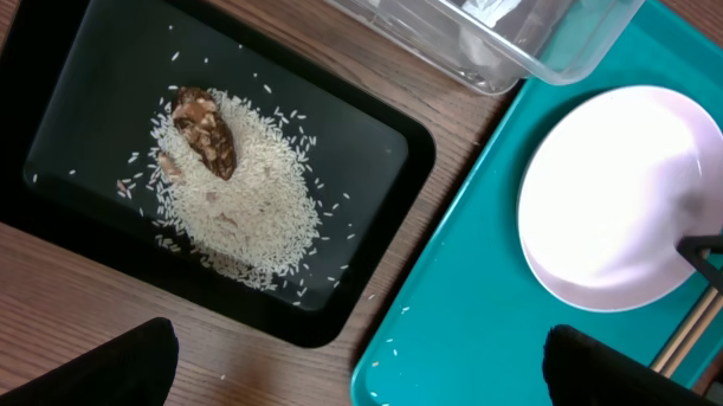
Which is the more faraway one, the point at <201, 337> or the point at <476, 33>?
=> the point at <201, 337>
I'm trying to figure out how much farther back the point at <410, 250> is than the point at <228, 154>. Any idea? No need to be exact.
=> 6cm
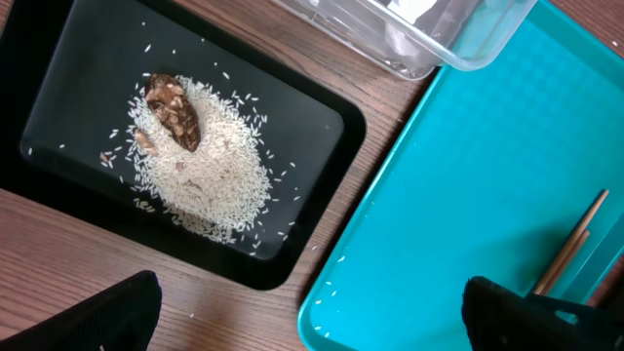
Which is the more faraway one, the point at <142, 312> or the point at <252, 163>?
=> the point at <252, 163>
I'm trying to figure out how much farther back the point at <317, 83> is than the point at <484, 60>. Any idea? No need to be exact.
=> 9cm
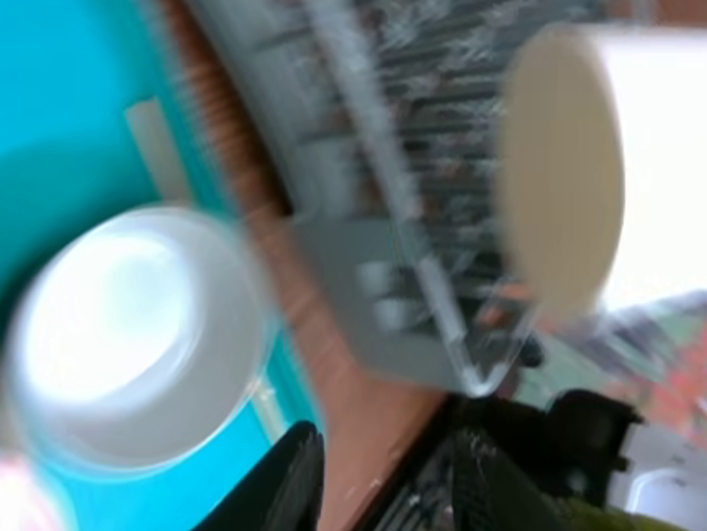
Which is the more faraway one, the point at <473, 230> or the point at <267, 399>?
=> the point at <473, 230>
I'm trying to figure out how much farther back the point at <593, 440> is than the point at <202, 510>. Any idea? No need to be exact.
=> 8cm
